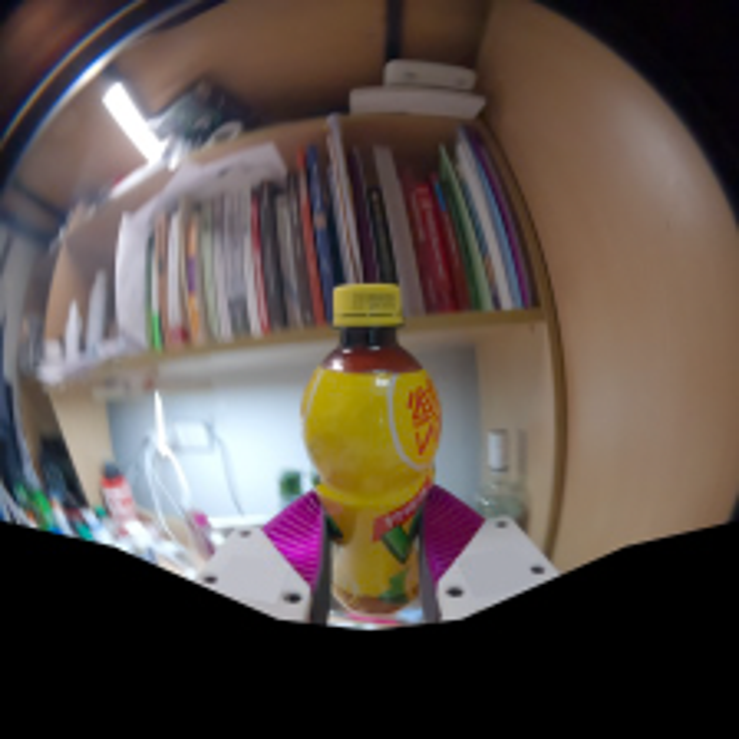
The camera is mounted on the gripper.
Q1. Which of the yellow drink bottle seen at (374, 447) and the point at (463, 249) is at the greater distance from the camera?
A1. point at (463, 249)

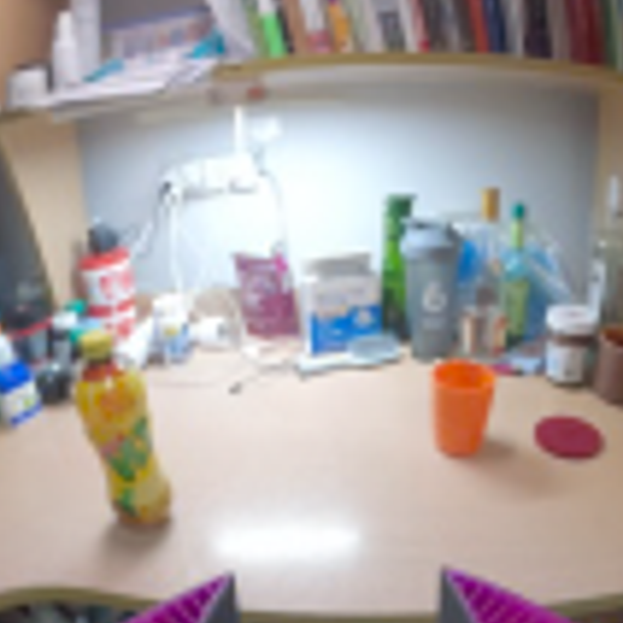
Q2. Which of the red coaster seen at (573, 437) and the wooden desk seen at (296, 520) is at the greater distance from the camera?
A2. red coaster

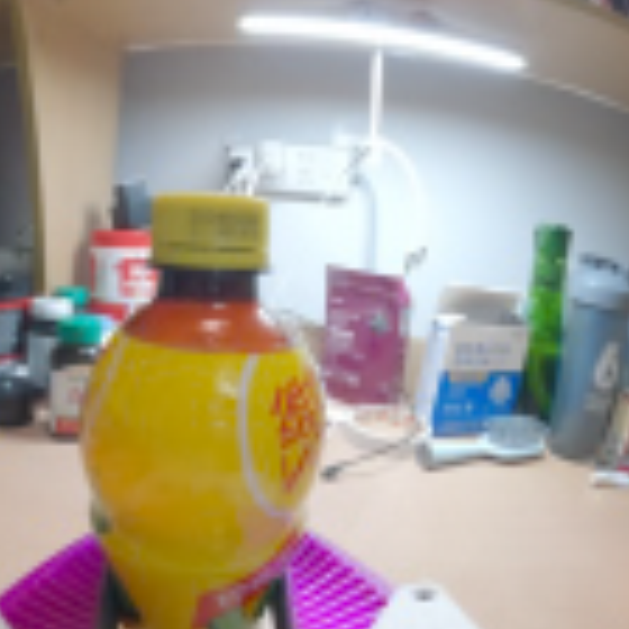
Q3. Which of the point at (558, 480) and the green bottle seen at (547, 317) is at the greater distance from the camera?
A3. green bottle seen at (547, 317)

